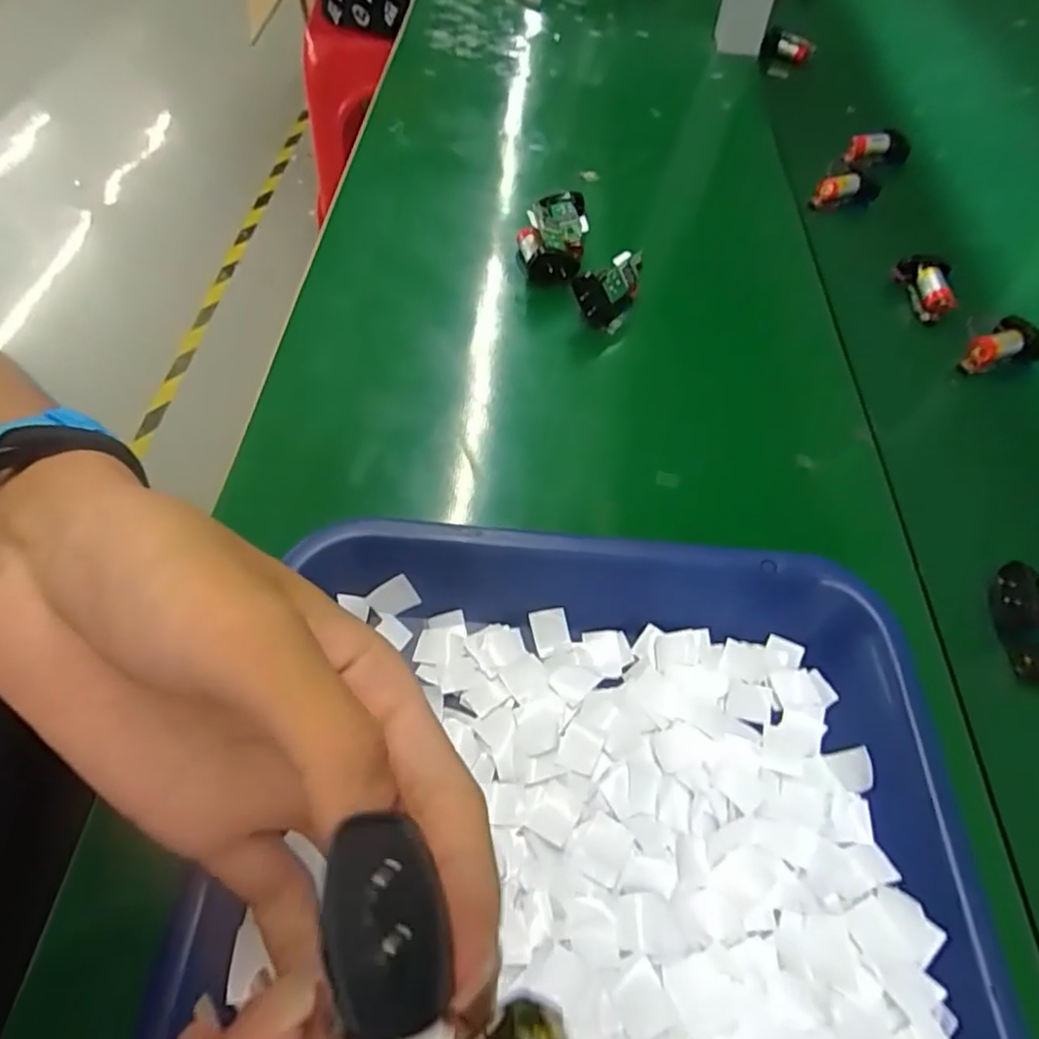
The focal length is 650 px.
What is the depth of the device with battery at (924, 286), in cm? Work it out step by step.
Endpoints: (905, 257), (940, 319)
Actual size ≈ 4.8 cm
Size in the image = √((940 − 905)² + (319 − 257)²) = 71 px
Depth = focal length × actual size / size in the image = 650 × 4.8 / 71 = 43.9 cm
